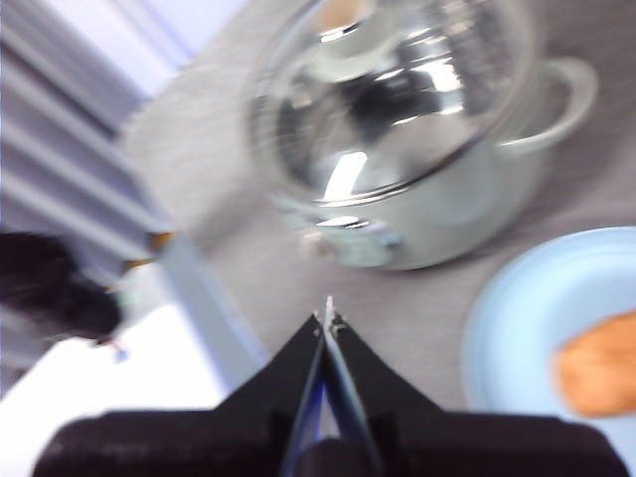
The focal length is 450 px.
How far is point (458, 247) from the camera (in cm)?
36.5
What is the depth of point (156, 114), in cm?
75.3
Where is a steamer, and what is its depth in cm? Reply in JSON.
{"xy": [417, 149], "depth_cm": 44.8}
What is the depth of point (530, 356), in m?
0.335
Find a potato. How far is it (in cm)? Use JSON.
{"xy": [596, 369], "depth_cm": 27.1}
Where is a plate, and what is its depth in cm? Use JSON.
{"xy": [537, 318], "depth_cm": 34.4}
